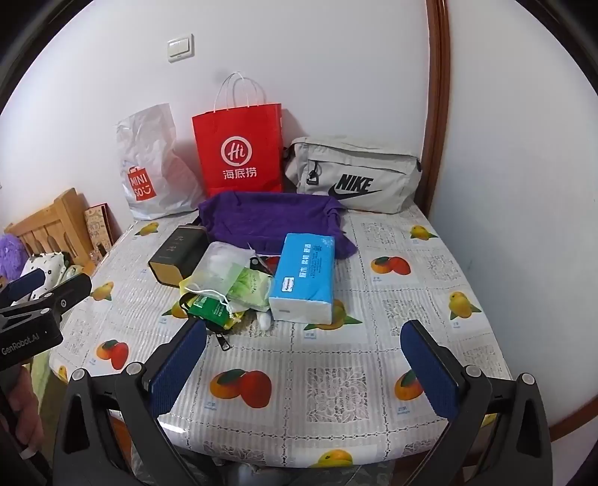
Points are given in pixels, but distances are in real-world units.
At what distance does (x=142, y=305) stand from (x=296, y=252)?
313 mm

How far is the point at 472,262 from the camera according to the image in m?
0.538

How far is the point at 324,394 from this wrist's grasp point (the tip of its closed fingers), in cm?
19.0

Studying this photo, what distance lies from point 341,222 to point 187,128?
57.3cm

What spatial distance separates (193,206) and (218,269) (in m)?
0.376

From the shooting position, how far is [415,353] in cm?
8.8

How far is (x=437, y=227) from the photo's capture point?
724 millimetres

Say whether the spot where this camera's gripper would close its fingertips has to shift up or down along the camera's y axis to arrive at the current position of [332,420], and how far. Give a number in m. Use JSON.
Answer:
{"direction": "down", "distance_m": 0.164}

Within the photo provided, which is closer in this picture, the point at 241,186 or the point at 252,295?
the point at 252,295

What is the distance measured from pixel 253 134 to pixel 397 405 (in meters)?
0.639

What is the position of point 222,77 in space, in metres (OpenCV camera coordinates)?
(-0.244, -0.531, 0.508)

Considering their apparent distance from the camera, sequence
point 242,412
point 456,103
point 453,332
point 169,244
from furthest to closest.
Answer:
1. point 456,103
2. point 169,244
3. point 453,332
4. point 242,412

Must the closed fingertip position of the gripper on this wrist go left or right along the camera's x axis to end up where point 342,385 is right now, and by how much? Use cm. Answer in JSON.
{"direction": "right", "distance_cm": 4.9}

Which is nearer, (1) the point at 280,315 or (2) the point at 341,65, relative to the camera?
(1) the point at 280,315

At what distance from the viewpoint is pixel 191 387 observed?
0.823ft

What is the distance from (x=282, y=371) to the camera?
28.0 centimetres

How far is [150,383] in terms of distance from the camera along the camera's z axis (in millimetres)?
55

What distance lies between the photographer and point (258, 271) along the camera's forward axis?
353 mm

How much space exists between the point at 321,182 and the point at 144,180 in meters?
0.484

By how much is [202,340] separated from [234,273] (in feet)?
0.769

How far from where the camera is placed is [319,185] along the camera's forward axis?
1.922 feet

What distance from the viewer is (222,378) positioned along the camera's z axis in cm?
26.7

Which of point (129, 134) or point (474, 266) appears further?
point (474, 266)

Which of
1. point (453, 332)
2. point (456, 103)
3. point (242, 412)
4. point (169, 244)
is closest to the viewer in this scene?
point (242, 412)

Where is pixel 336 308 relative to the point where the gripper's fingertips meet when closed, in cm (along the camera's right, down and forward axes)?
(5.1, 5.2, 23.5)

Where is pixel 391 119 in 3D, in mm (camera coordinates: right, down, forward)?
(284, -438, 619)

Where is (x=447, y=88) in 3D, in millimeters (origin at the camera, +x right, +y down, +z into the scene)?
(465, -536, 485)
